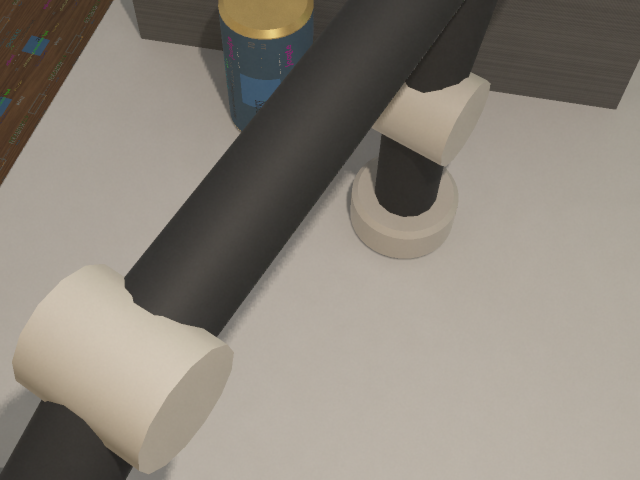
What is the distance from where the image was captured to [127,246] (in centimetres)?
64.8

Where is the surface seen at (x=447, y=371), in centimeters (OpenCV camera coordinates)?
(8.7, 8.9, 60.1)

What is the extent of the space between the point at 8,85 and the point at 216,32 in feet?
3.658

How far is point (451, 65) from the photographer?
507 millimetres

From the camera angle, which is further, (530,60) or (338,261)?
(530,60)

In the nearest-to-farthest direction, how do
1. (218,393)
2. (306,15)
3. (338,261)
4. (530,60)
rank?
(218,393) < (306,15) < (338,261) < (530,60)

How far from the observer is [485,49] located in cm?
69.0

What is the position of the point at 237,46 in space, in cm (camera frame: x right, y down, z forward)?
(-5.7, -13.4, 61.1)

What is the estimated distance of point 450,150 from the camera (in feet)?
1.775

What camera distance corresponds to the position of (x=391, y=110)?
529 millimetres

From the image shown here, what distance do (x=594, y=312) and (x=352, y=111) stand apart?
1.041 feet

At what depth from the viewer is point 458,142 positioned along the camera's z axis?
1.802 ft

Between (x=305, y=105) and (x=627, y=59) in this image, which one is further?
(x=627, y=59)

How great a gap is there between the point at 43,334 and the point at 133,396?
0.144ft

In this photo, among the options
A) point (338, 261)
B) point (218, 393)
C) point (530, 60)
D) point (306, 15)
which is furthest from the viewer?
point (530, 60)

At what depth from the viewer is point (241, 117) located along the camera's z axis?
0.680 m

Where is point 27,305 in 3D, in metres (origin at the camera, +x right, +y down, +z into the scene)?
(-0.205, 0.046, 0.622)

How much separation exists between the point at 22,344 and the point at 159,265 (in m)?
0.059

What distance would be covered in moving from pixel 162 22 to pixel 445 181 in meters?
0.276

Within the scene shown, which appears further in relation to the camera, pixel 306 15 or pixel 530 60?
pixel 530 60

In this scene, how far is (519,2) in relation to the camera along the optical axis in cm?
64.4

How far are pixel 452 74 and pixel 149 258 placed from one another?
23.8 centimetres

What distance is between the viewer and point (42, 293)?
2.056ft
